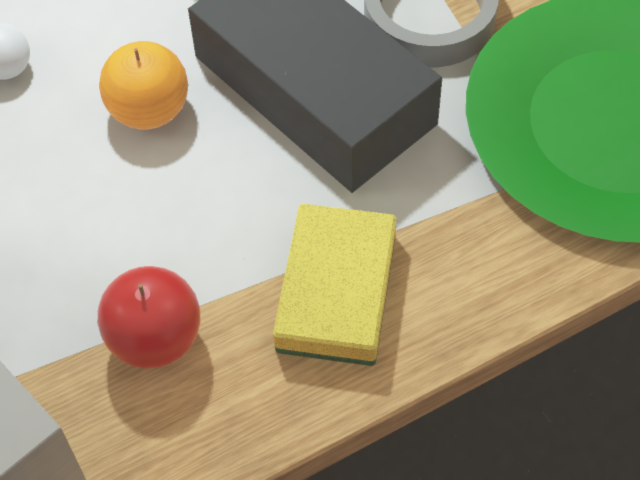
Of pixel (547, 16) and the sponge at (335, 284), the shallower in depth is the sponge at (335, 284).
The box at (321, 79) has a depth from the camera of 86cm.
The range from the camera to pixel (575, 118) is 90cm.
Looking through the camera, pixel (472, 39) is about 92cm away.
